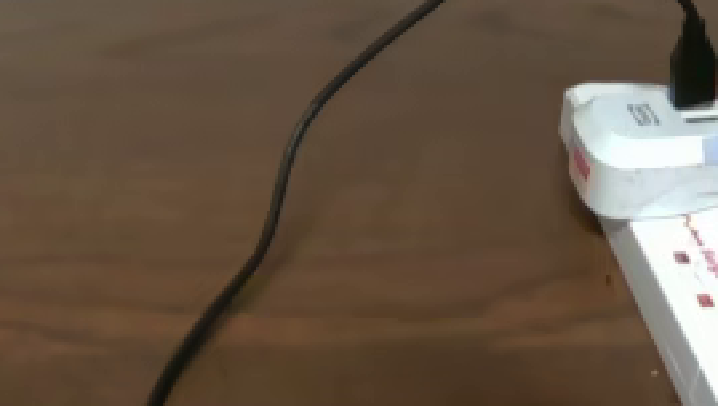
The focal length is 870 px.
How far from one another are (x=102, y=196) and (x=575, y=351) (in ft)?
0.722

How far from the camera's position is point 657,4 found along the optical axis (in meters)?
0.555

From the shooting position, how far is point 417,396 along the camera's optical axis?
12.20 inches

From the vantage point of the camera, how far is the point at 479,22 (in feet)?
1.770

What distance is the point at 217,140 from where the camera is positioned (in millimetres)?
439

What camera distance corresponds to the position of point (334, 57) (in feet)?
1.667

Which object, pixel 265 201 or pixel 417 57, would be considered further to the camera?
pixel 417 57

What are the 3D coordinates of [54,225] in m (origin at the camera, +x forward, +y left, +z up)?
(0.385, 0.137, -0.010)

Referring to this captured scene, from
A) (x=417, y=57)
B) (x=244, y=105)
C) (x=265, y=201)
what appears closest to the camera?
(x=265, y=201)

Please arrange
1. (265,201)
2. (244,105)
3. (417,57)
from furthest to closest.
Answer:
(417,57) → (244,105) → (265,201)

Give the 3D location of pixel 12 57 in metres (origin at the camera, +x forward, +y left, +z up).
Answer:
(0.517, 0.215, 0.090)

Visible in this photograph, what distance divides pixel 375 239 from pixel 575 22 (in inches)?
9.48

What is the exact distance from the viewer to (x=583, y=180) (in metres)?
0.352

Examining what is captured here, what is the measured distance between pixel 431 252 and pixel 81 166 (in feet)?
0.586

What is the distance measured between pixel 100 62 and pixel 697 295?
35.6 cm

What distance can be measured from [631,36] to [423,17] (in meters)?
0.125

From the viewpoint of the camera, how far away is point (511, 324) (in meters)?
0.337

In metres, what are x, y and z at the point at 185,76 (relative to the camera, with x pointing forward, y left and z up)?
(0.494, 0.101, 0.074)

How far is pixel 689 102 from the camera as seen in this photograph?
34.1 centimetres

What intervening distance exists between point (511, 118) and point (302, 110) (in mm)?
109

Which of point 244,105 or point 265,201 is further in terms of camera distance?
point 244,105

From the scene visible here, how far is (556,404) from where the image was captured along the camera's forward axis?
0.308 meters
